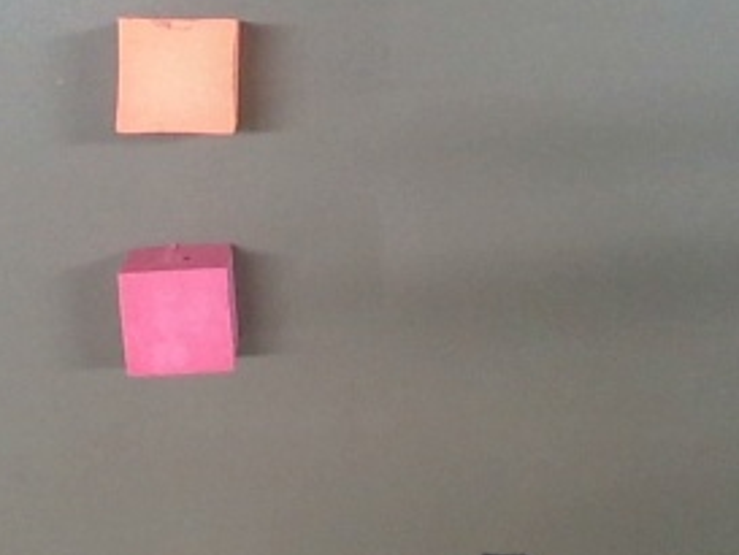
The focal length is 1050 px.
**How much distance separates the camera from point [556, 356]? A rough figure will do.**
26 in

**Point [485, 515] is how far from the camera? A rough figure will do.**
26 in

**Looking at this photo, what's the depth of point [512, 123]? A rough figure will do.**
24 in

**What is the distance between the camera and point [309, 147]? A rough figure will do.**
24 in

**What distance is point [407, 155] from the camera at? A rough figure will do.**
24 in

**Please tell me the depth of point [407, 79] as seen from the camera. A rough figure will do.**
24 in

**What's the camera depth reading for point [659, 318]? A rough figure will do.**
26 in

